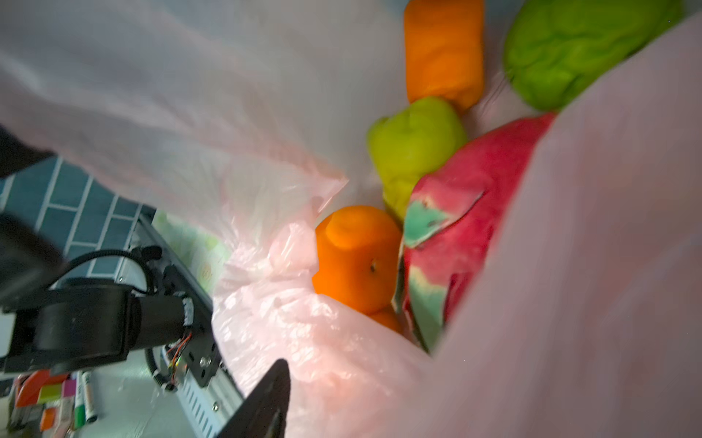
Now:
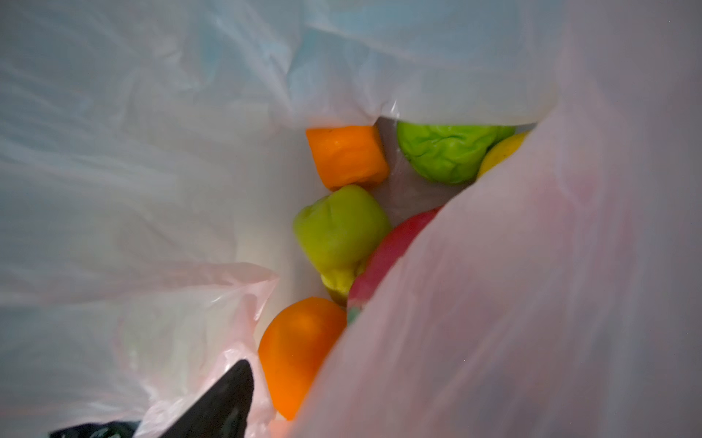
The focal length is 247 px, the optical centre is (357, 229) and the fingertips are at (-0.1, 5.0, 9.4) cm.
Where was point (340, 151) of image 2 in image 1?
[438, 50]
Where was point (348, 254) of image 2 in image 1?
[420, 162]
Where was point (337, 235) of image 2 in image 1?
[413, 140]
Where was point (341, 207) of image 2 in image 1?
[422, 113]
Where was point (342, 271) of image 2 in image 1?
[407, 183]
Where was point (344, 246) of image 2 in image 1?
[417, 153]
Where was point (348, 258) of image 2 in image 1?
[418, 167]
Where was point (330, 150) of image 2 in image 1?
[427, 46]
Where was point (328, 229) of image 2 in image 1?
[405, 132]
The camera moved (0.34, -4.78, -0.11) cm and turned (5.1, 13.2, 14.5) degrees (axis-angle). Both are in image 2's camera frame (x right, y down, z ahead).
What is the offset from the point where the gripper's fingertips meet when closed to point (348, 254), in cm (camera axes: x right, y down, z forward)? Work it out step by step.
Match in image 1: (420, 162)
Lens distortion: small
Corrected for the turn = (420, 162) rotated by (-5.1, -13.2, -14.5) degrees = (347, 180)
Disparity in y = 180 - 254 = -74 px
Pixels from centre = 180 - 229 = -49 px
Depth = (focal length * move down - pixels from centre * move ahead) / disparity = (247 * (-4.78) - (-49) * (-0.11)) / (-74) = (-1180.66 - 5.39) / (-74) = -1186.05 / (-74) = 16.0 cm
Right of the camera = (x - centre x) * depth / focal length = (348 - 357) * 16.0 / 247 = -0.6 cm
Down from the camera = (y - centre y) * depth / focal length = (254 - 229) * 16.0 / 247 = 1.6 cm
Offset = (right, down, depth) - fingertips = (-0.6, 1.6, 16.0) - (-0.1, 5.0, 9.4) = (-0.5, -3.4, 6.6) cm
Between the fingers? no
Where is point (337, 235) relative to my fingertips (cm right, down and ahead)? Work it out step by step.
Match in image 1: (413, 140)
Lens distortion: small
Corrected for the turn = (413, 140) rotated by (-5.1, -13.2, -14.5) degrees = (335, 162)
Disparity in y = 162 - 235 = -73 px
Pixels from centre = 162 - 229 = -67 px
Depth = (focal length * move down - pixels from centre * move ahead) / disparity = (247 * (-4.78) - (-67) * (-0.11)) / (-73) = (-1180.66 - 7.37) / (-73) = -1188.03 / (-73) = 16.3 cm
Right of the camera = (x - centre x) * depth / focal length = (337 - 357) * 16.3 / 247 = -1.3 cm
Down from the camera = (y - centre y) * depth / focal length = (235 - 229) * 16.3 / 247 = 0.4 cm
Offset = (right, down, depth) - fingertips = (-1.3, 0.4, 16.3) - (-0.1, 5.0, 9.4) = (-1.2, -4.6, 6.9) cm
Between the fingers? no
